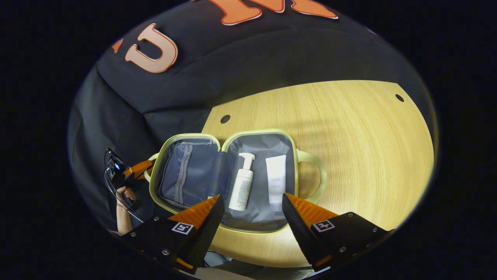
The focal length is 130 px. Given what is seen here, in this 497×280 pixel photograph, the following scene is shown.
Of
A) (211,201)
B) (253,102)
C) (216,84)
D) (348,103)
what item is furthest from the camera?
(253,102)

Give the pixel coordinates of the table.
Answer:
(361, 148)

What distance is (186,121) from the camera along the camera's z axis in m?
0.658

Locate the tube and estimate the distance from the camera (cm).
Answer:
[276, 178], 28.3 cm

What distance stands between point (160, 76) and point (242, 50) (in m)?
0.371

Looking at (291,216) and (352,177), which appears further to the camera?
(352,177)

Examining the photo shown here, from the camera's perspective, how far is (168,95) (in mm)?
478

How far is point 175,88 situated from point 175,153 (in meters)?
0.346

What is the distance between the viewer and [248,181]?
0.302 meters

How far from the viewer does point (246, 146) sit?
0.378 m

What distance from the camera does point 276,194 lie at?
0.258 m

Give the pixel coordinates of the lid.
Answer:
[186, 177]

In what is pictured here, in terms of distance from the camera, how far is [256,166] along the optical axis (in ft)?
1.110

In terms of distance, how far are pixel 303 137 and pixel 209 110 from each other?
517mm

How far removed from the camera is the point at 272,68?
1.263 ft

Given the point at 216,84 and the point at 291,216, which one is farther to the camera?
the point at 216,84

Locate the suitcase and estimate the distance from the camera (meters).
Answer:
(242, 219), 0.269 meters

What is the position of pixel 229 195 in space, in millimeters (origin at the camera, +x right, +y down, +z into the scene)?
(-55, 161, 311)

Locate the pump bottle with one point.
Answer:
(241, 188)

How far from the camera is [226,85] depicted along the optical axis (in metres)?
0.487

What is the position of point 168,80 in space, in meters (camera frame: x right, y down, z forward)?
(-0.367, -0.323, 0.402)

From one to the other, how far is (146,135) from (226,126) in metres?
0.588
